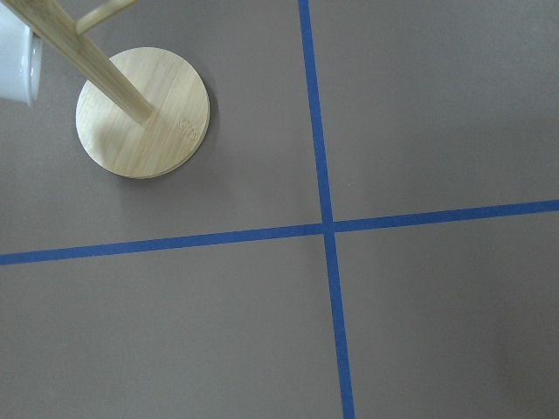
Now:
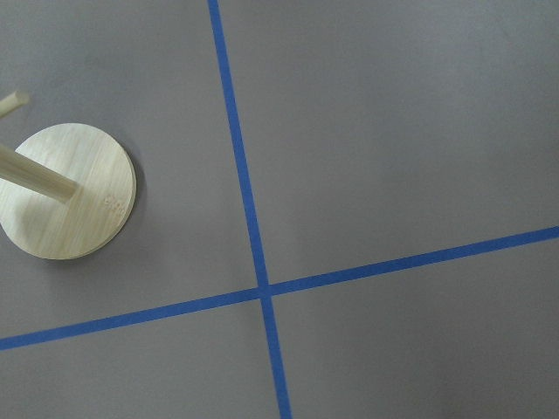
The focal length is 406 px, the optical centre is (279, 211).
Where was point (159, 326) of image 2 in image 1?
[223, 251]
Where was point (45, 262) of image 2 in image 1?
[118, 179]
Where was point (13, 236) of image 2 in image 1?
[90, 151]
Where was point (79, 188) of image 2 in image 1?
[156, 110]
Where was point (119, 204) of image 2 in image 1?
[193, 129]
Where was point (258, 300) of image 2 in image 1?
[322, 235]
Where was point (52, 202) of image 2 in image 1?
[129, 122]
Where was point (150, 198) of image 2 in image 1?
[222, 127]
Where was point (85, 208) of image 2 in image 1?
[160, 130]
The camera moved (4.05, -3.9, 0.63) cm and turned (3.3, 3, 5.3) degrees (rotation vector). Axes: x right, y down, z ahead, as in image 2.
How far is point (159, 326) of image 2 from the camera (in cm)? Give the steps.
In image 1: (223, 251)
Lens distortion: small
Corrected for the turn = (223, 251) rotated by (-3.3, -3, -5.3) degrees = (206, 281)
Shift in x = 206 - 159 = 47 px
Pixels from centre = 206 - 279 = -73 px
Depth = (focal length × move right - pixels from centre × move ahead) / shift = (406 × 4.05 - (-73) × 0.63) / 47 = (1644.3 - (-45.99)) / 47 = 1690.29 / 47 = 36.0 cm
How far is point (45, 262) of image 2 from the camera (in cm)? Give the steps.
In image 1: (118, 179)
Lens distortion: small
Corrected for the turn = (118, 179) rotated by (-3.3, -3, -5.3) degrees = (92, 218)
Shift in x = 92 - 45 = 47 px
Pixels from centre = 92 - 279 = -187 px
Depth = (focal length × move right - pixels from centre × move ahead) / shift = (406 × 4.05 - (-187) × 0.63) / 47 = (1644.3 - (-117.81)) / 47 = 1762.11 / 47 = 37.5 cm
